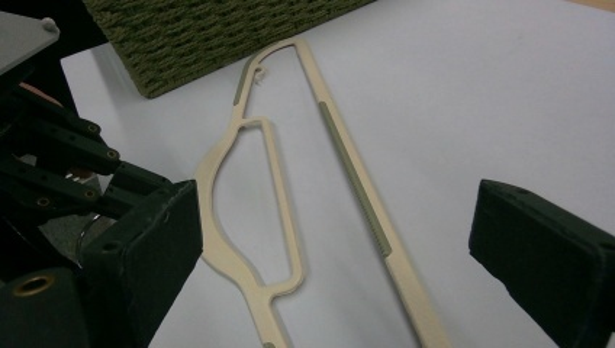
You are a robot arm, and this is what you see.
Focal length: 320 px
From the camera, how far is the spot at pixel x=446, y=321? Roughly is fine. 16 cm.
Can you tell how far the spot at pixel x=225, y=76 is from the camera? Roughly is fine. 33 cm.
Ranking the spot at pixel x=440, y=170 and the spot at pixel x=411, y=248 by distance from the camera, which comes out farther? The spot at pixel x=440, y=170.
